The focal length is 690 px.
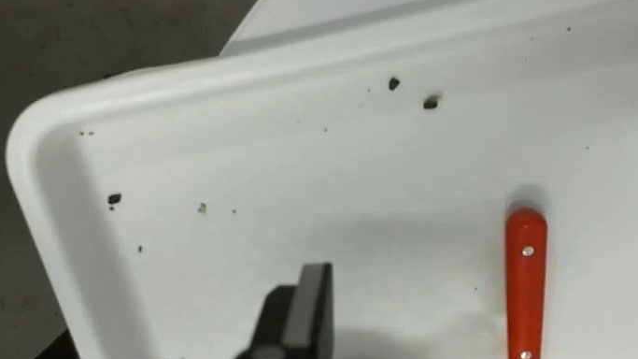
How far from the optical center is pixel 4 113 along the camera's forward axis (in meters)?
1.145

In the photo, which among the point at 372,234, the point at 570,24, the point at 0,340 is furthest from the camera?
the point at 0,340

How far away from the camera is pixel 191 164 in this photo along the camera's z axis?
0.309m

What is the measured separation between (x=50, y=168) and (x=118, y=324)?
78 millimetres

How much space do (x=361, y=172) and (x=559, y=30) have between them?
0.102m

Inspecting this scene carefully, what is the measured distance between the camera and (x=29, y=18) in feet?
3.568

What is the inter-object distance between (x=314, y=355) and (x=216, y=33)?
0.987 m

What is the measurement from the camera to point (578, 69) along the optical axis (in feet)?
0.922

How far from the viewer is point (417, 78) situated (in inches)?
11.39

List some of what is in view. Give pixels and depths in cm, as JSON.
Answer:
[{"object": "spoon", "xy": [527, 298], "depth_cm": 29.3}]

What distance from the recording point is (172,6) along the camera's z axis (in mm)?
1060

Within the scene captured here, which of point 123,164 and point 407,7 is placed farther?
point 123,164

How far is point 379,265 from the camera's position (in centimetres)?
31.2

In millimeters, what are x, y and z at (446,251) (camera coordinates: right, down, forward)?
(58, 33, 307)

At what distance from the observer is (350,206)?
1.005ft

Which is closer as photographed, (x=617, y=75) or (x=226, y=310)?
(x=617, y=75)

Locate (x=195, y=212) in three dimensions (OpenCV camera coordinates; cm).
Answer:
(-5.5, 1.5, 31.4)
